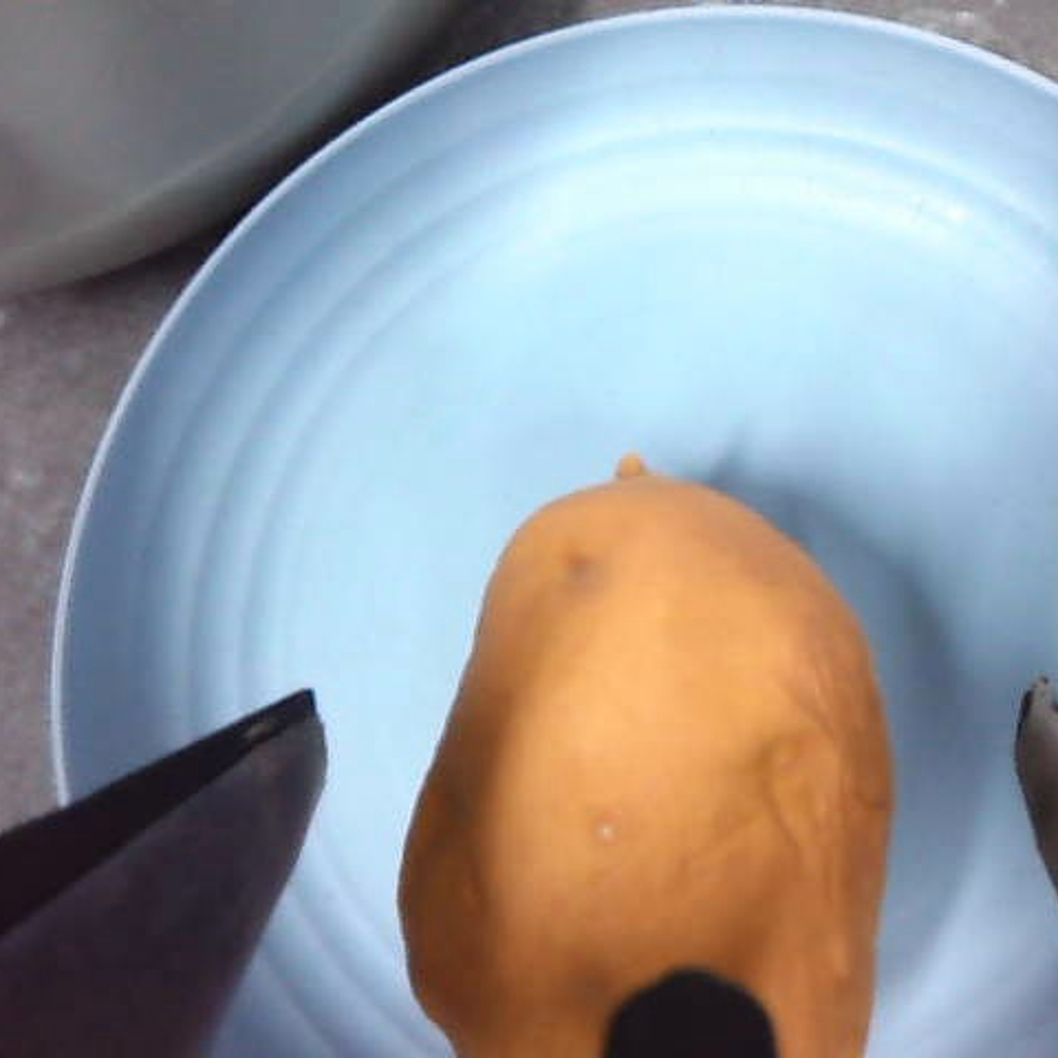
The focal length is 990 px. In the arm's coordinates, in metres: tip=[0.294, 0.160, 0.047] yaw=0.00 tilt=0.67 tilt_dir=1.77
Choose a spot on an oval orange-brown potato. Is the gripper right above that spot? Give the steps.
Oval orange-brown potato: at (657, 730)
Going straight down, the gripper lands at: (673, 717)
Offset right in the image ≈ 0.002 m
Offset up in the image ≈ -0.004 m
Image right, in the arm's axes = (cos(yaw), sin(yaw)) = (cos(0.00), sin(0.00)) = (1.000, 0.000)
Image up, in the arm's axes = (-sin(yaw), cos(yaw)) = (0.000, 1.000)
Move = offset right * image right + offset up * image up = 0.002 * (1.000, 0.000) + (-0.004) * (0.000, 1.000) = (0.002, -0.004) m
Target = tip + move = (0.294, 0.160) + (0.002, -0.004) = (0.296, 0.156) m
Distance to move = sqrt(0.002^2 + (-0.004)^2) = 0.004 m
Lined up (within 0.02 m)? 0.004 < 0.02, so yes
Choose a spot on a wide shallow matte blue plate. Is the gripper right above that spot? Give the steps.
Wide shallow matte blue plate: at (679, 265)
Going straight down, the gripper lands at: (673, 717)
Offset right in the image ≈ -0.003 m
Offset up in the image ≈ 0.085 m
Image right, in the arm's axes = (cos(yaw), sin(yaw)) = (cos(0.00), sin(0.00)) = (1.000, 0.000)
Image up, in the arm's axes = (-sin(yaw), cos(yaw)) = (0.000, 1.000)
Move = offset right * image right + offset up * image up = -0.003 * (1.000, 0.000) + 0.085 * (0.000, 1.000) = (-0.003, 0.085) m
Target = tip + move = (0.294, 0.160) + (-0.003, 0.085) = (0.291, 0.245) m
Distance to move = sqrt((-0.003)^2 + 0.085^2) = 0.085 m
Lined up (within 0.02 m)? 0.085 >= 0.02, so no
